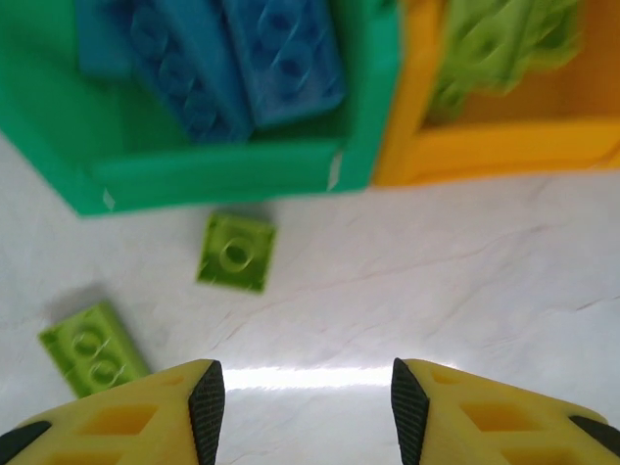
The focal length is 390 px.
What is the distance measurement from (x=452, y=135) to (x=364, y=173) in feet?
0.12

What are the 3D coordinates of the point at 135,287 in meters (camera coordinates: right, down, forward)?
(-0.087, 0.027, 0.190)

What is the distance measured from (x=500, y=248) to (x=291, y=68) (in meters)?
0.14

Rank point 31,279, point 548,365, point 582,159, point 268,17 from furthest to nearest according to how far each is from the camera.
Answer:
point 548,365 > point 31,279 > point 582,159 > point 268,17

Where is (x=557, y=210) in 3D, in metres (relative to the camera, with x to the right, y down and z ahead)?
(0.133, -0.012, 0.206)

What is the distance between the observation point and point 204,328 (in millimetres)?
196

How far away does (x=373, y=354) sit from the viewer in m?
0.21

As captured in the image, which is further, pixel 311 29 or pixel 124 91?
pixel 124 91

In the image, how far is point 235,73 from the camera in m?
0.15

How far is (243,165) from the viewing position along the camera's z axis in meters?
0.15

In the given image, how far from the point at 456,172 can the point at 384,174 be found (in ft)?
0.11

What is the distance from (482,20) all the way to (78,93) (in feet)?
0.51

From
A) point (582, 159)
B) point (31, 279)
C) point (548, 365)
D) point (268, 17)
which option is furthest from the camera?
point (548, 365)

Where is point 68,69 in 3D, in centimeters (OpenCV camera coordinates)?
(-9.0, -6.1, 14.1)

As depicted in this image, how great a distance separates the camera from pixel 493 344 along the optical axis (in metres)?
0.21

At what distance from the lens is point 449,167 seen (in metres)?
0.16

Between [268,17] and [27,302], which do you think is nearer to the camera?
[268,17]

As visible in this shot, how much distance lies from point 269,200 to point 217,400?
0.381ft

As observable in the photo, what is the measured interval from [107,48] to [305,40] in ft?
0.25

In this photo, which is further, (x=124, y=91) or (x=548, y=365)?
(x=548, y=365)

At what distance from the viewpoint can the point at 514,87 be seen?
19.1 centimetres

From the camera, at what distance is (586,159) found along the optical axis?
0.16 metres

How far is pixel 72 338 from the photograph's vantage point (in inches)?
7.07
